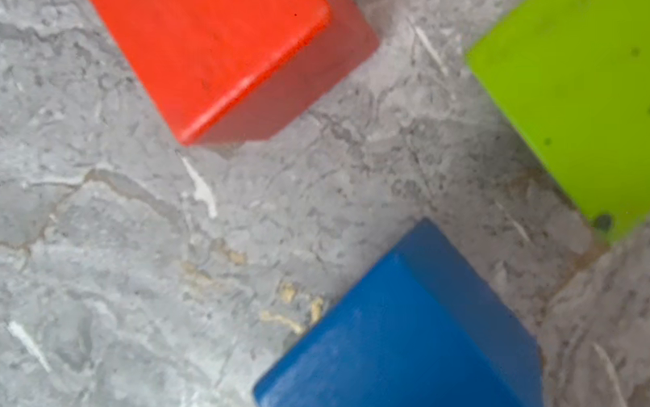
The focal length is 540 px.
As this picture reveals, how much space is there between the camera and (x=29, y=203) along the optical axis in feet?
0.430

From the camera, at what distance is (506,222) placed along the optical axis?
9.6 cm

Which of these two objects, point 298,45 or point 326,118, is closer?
point 298,45

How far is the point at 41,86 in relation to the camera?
0.127 metres

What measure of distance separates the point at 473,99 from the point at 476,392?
0.047 metres

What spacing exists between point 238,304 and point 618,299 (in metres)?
0.074

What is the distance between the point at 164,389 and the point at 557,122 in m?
0.097

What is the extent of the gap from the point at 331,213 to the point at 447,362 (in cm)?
3.9

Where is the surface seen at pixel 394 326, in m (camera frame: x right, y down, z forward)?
(0.011, 0.016, 0.079)

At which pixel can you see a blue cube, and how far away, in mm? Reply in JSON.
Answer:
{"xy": [404, 388], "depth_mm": 79}

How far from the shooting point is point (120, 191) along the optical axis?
12.3 centimetres

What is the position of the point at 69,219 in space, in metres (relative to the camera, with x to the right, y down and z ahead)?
(-0.054, 0.003, 0.128)

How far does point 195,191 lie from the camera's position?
11.7 centimetres

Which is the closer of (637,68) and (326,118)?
(637,68)

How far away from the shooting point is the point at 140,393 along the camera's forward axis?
127mm

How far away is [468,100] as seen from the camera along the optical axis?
9.5 cm

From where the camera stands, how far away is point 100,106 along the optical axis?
122 mm

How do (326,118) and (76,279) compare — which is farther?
(76,279)
